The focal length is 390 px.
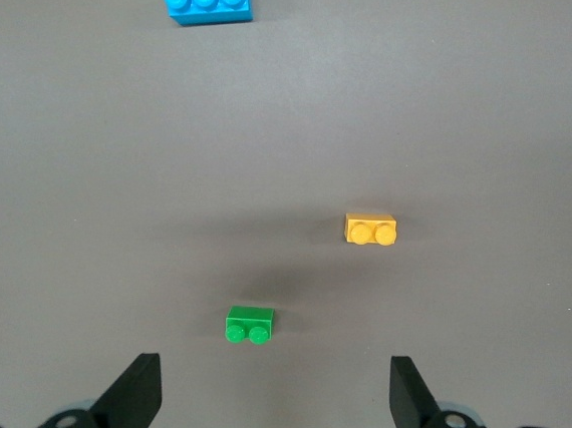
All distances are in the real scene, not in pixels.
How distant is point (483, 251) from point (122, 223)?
0.506 m

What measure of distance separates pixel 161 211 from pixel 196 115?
0.459 feet

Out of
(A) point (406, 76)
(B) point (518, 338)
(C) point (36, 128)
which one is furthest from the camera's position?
(B) point (518, 338)

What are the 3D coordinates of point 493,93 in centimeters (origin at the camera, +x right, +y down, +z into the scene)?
(26.9, -15.6, 49.1)

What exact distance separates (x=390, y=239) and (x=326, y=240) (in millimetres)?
94

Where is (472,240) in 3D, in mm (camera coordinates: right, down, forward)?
(261, 37, 533)

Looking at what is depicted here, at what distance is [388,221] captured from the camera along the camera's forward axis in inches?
19.52

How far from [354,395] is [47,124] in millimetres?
584

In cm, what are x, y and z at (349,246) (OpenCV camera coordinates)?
(8.9, 4.5, 54.2)

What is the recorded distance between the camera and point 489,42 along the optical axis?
1.570ft

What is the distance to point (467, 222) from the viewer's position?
1.732ft

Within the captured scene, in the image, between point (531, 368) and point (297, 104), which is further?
point (531, 368)

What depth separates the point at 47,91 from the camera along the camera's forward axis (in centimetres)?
51.3

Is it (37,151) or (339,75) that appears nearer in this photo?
(339,75)

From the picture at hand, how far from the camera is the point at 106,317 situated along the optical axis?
57.9 centimetres

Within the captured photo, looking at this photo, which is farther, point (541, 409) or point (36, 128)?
point (541, 409)

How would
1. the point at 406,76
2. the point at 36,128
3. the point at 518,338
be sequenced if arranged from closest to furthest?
the point at 406,76, the point at 36,128, the point at 518,338

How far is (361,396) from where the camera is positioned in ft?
1.946

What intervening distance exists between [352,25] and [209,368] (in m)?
0.523

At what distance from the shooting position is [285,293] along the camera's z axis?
0.561 metres

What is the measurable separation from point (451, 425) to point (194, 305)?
50.3 cm

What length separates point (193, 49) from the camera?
19.51 inches

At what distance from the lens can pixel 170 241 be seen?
550 millimetres
